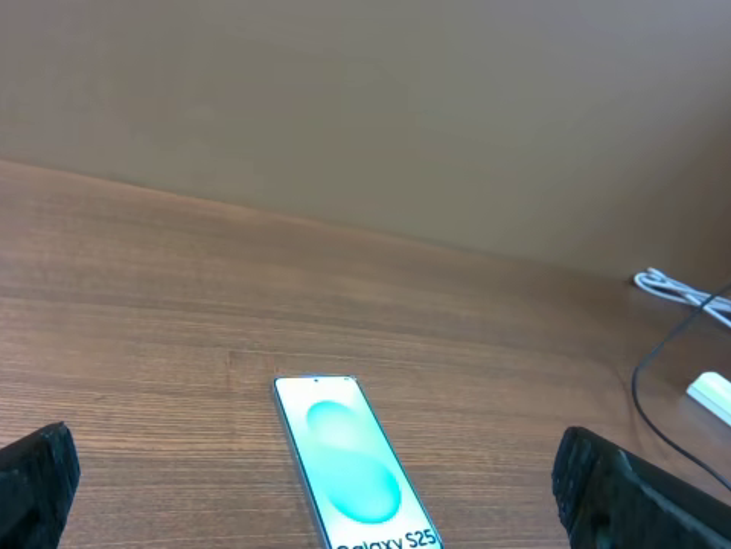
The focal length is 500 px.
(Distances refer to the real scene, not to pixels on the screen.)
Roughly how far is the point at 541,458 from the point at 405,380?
0.120 meters

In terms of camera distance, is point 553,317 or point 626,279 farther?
point 626,279

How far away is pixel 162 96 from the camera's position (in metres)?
0.519

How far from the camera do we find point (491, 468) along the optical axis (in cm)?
36.7

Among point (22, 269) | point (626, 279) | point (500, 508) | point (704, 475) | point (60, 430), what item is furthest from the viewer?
point (626, 279)

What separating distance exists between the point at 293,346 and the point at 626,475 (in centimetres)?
34.4

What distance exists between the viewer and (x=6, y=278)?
13.86 inches

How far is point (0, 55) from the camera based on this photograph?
454 millimetres

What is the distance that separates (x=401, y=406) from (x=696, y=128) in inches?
25.94

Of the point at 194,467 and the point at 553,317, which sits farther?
the point at 553,317

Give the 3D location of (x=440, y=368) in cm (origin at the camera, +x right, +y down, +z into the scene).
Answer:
(6.8, 8.5, 45.7)

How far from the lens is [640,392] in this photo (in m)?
0.550

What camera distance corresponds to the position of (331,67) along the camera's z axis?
55.6 cm

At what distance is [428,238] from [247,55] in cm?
35.0

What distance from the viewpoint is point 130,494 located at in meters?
0.250

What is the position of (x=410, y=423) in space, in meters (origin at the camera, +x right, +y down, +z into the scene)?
(0.033, 0.113, 0.379)

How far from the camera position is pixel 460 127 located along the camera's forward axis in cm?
64.4

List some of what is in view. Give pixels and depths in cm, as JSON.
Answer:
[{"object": "beige wall", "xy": [323, 92], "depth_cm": 56.8}]
